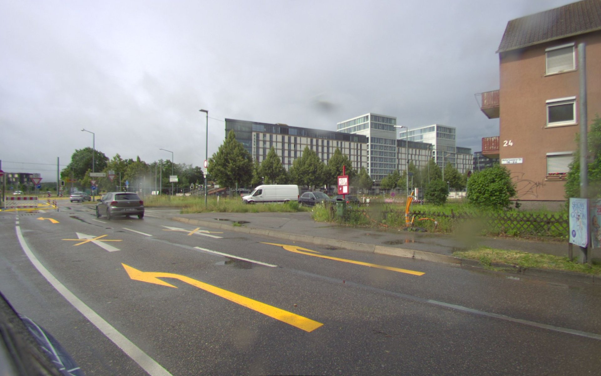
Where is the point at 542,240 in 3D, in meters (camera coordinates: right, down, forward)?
(6.71, 1.42, 8.49)

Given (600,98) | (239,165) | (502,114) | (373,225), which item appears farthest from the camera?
(239,165)

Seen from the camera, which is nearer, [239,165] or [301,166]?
[239,165]

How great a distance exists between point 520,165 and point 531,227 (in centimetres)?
1073

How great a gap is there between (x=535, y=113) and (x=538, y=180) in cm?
356

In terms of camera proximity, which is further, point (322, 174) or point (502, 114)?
point (322, 174)

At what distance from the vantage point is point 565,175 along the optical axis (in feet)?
53.9

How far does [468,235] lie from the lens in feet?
31.5

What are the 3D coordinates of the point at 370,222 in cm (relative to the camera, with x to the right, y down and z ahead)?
(291, 136, 1221)

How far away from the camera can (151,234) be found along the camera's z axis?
11.0 meters

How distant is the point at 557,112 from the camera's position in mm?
19880

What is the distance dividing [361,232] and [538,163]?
1192 centimetres

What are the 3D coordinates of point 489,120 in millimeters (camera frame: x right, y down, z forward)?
(13693, -4574, 22124)

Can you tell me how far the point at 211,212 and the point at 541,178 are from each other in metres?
19.9

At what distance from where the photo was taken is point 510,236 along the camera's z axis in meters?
9.04

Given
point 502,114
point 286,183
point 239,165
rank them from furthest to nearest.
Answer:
point 286,183 → point 239,165 → point 502,114

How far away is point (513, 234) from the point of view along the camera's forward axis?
9.06m

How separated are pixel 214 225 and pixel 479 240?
9620mm

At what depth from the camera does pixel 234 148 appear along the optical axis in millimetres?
68329

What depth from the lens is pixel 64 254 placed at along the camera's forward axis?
7.64 m

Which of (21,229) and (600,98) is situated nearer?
(21,229)

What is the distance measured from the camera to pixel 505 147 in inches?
709

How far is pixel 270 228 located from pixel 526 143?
15.3 m
